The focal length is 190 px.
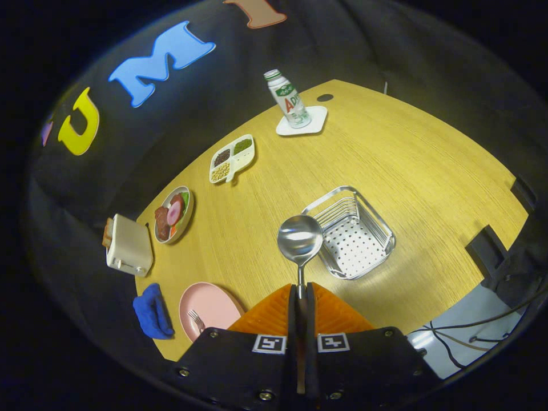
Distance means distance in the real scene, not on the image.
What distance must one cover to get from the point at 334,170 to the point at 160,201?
690 millimetres

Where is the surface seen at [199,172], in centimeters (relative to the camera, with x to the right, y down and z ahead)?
(-26.5, -13.2, 61.6)

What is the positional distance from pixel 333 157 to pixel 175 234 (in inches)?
17.50

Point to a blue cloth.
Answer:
(153, 313)

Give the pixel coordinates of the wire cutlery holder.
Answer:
[354, 234]

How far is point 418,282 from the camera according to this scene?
0.172m

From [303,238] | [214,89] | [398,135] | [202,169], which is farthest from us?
[202,169]

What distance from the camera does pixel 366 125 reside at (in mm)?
365

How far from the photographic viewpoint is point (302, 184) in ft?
1.179

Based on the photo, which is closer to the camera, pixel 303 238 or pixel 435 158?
pixel 303 238

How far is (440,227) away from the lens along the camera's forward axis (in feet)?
0.630

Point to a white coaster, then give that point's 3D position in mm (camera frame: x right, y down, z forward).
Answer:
(317, 118), at (106, -270, 443)

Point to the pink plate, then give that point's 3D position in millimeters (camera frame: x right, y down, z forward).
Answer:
[210, 308], at (-135, 226, 300)

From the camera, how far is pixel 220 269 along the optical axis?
347mm

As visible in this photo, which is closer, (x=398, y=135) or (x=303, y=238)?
(x=303, y=238)

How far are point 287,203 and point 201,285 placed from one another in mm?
252

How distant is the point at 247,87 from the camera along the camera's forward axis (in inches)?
20.26

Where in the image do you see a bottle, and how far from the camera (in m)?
(287, 98), 0.384 m

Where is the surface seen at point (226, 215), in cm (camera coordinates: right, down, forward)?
(-11.0, 2.5, 42.1)

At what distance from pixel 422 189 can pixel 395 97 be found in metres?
0.581

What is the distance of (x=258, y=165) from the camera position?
463mm

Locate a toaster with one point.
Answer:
(129, 246)

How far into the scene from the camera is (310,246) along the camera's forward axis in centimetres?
14.7
